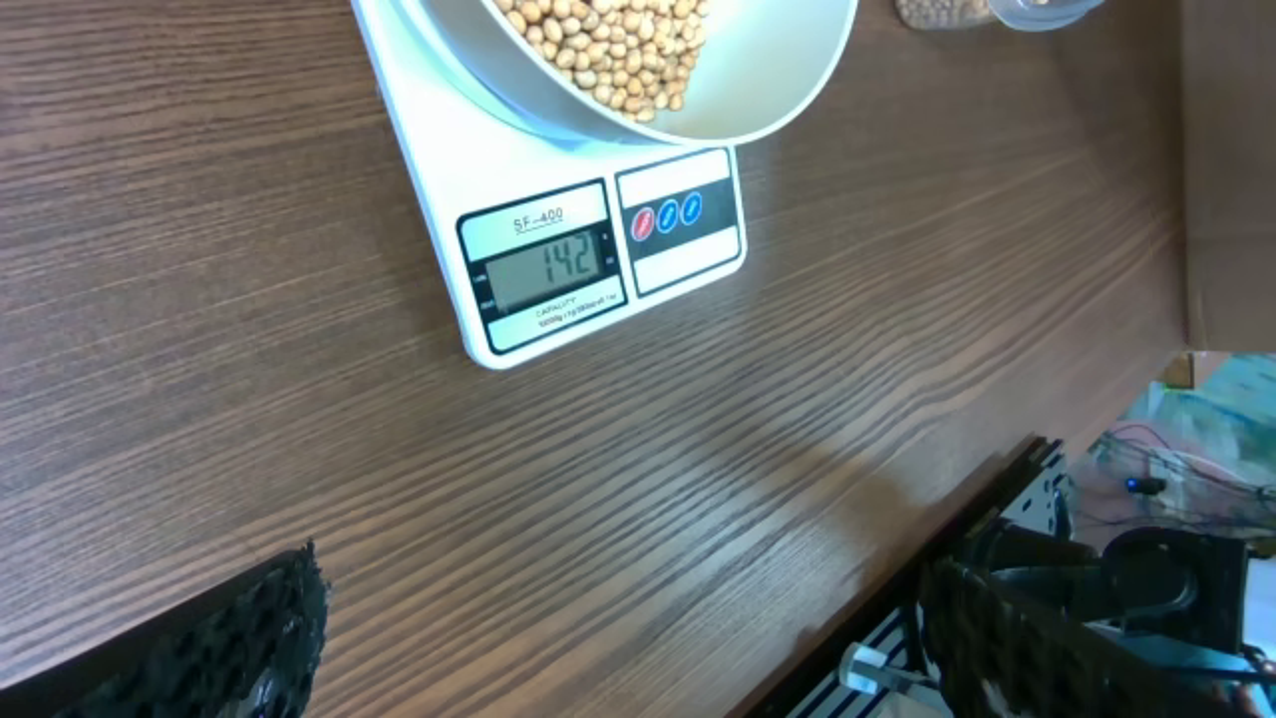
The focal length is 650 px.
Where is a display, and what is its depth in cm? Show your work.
Position in the image: (547, 268)
Opposite edges: (537, 246), (553, 293)
Apparent size = sqrt((553 - 537)^2 + (293 - 246)^2) = 50 px
Physical size ≈ 2.0 cm
Depth = focal length * physical size / apparent size = 650 * 2.0 / 50 = 26.0 cm
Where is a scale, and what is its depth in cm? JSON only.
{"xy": [583, 226], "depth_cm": 26.5}
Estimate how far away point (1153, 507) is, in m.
2.143
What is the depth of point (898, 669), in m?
0.398
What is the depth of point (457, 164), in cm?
23.1
